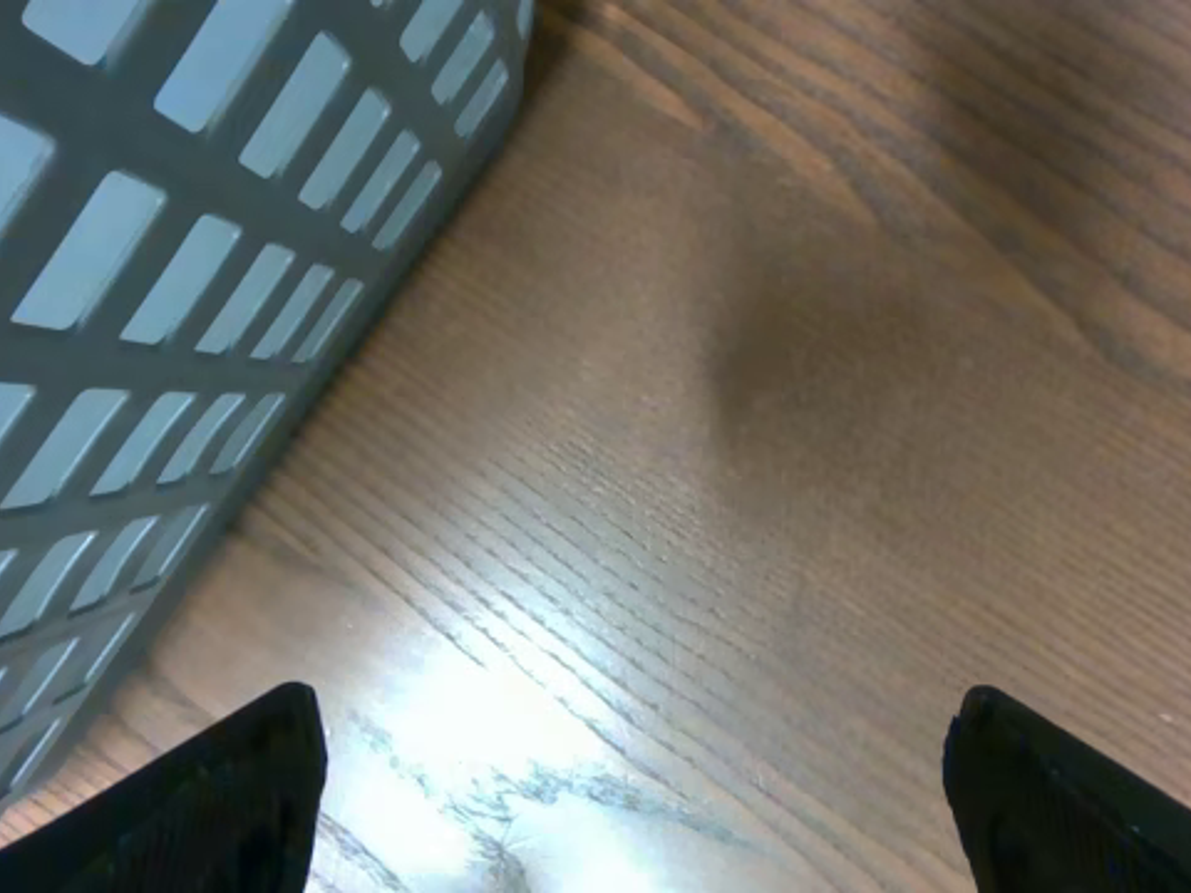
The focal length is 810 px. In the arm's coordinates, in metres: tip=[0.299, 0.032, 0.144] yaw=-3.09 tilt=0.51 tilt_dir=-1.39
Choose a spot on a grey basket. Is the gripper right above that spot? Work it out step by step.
Grey basket: pixel (152, 177)
Going straight down, the gripper lands at: (658, 579)
Gap right in the image ≈ -0.072 m
Gap up in the image ≈ 0.075 m
Image right, in the arm's axes = (cos(yaw), sin(yaw)) = (cos(-3.09), sin(-3.09)) = (-0.999, -0.052)
Image up, in the arm's axes = (-sin(yaw), cos(yaw)) = (0.052, -0.999)
Move = gap right · image right + gap up · image up = -0.072 · (-0.999, -0.052) + 0.075 · (0.052, -0.999) = (0.076, -0.071) m
Goal = tip + move = (0.299, 0.032) + (0.076, -0.071) = (0.375, -0.039) m
Length of the move = √(0.076² + (-0.071)²) = 0.104 m
Lined up (within 0.02 m)? 0.104 ≥ 0.02, so no
